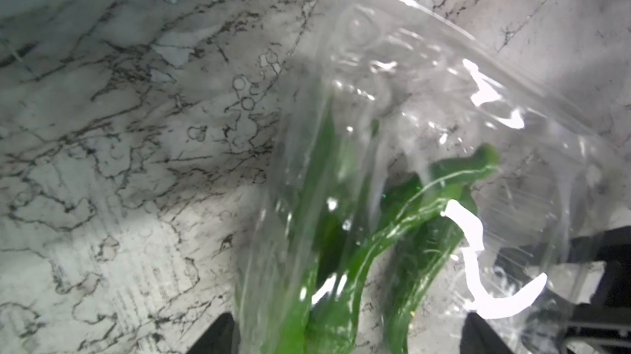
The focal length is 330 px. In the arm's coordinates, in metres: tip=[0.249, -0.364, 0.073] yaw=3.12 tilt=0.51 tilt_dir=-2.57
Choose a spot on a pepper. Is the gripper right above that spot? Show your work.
Pepper: pixel (423, 252)
Going straight down, the gripper lands at: (288, 239)
Error right in the image ≈ 0.062 m
Error up in the image ≈ -0.014 m
Image right, in the arm's axes = (cos(yaw), sin(yaw)) = (cos(3.12), sin(3.12)) = (-1.000, 0.022)
Image up, in the arm's axes = (-sin(yaw), cos(yaw)) = (-0.022, -1.000)
Move = error right × image right + error up × image up = 0.062 × (-1.000, 0.022) + (-0.014) × (-0.022, -1.000) = (-0.062, 0.015) m
Target = tip + move = (0.249, -0.364) + (-0.062, 0.015) = (0.187, -0.349) m
Length of the move = √((-0.062)² + 0.015²) = 0.064 m
Lined up (within 0.02 m)? 0.064 ≥ 0.02, so no
